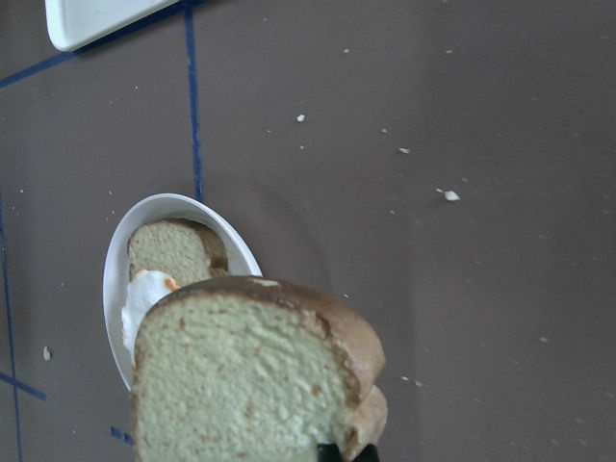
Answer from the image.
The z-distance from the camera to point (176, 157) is 38 cm.
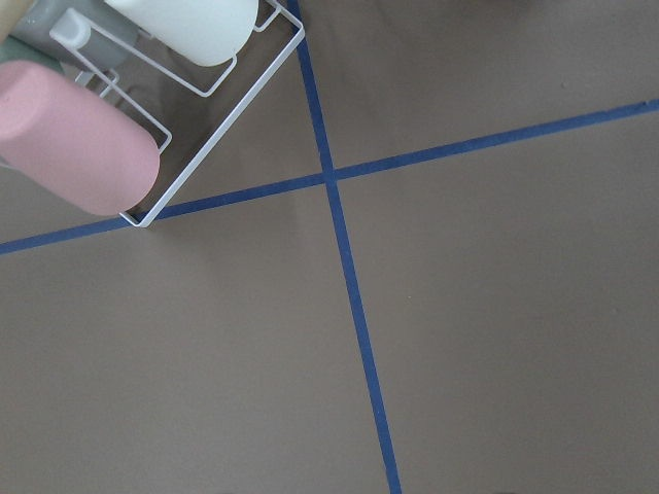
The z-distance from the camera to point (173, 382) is 42 cm.
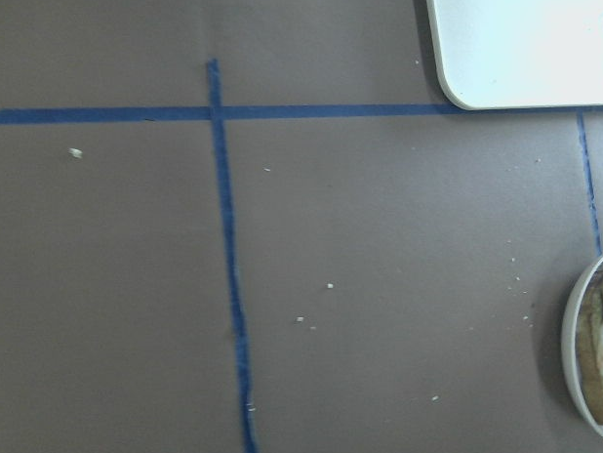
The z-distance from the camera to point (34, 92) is 28 cm.
